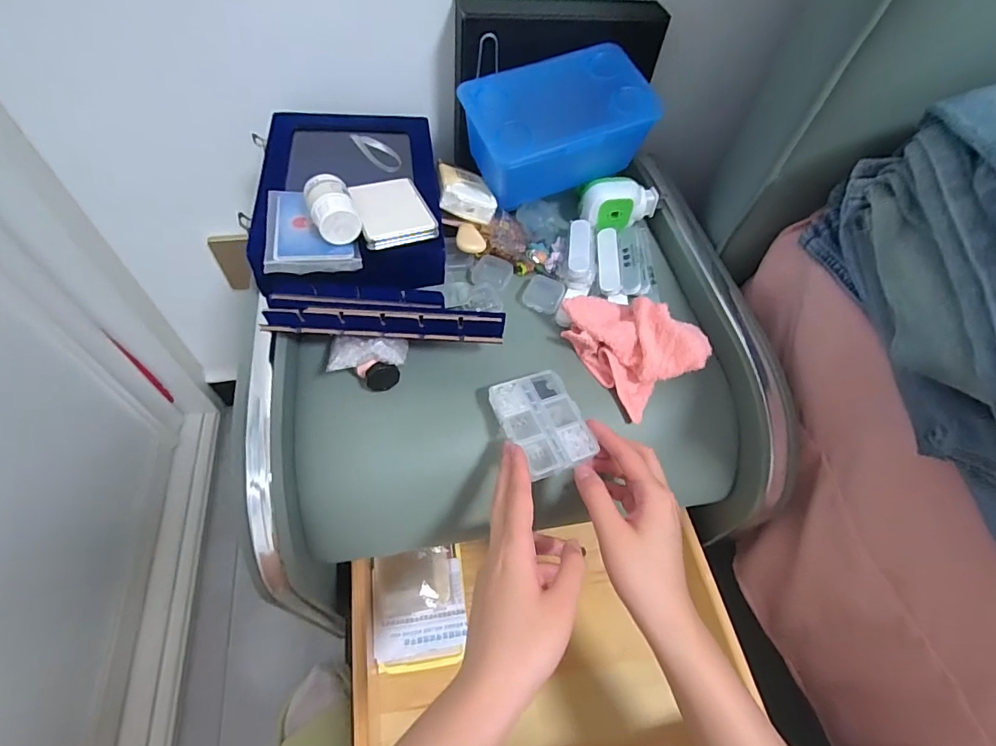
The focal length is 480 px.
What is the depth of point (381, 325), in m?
0.361
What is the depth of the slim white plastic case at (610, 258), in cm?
47.2
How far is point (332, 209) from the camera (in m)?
0.348
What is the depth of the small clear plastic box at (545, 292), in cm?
45.0
